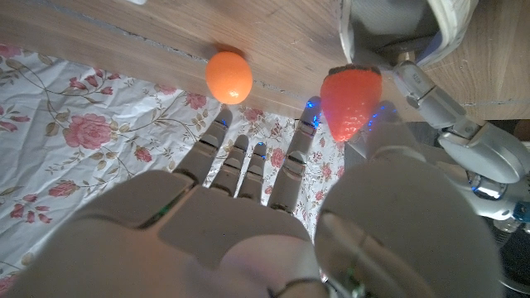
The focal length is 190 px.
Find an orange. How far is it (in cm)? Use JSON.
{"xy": [228, 74], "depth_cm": 26.9}
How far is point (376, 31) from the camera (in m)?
0.20
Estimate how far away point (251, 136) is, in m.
0.70
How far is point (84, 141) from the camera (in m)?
0.43
